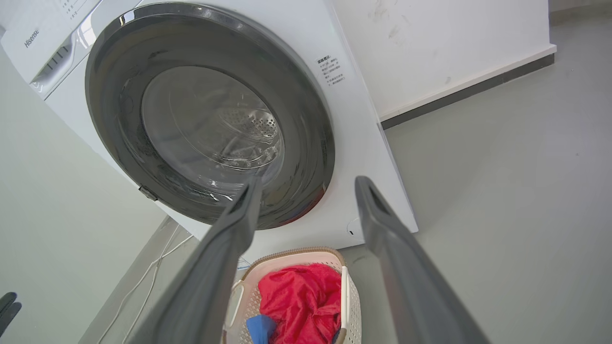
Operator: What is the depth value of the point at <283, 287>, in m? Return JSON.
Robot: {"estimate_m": 0.586}
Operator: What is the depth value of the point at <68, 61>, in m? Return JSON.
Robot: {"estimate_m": 0.425}
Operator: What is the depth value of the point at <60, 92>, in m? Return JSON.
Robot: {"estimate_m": 0.464}
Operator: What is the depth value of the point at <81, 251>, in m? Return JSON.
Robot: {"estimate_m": 0.988}
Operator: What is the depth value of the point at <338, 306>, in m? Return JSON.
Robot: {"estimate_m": 0.470}
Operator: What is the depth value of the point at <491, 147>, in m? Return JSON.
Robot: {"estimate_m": 0.714}
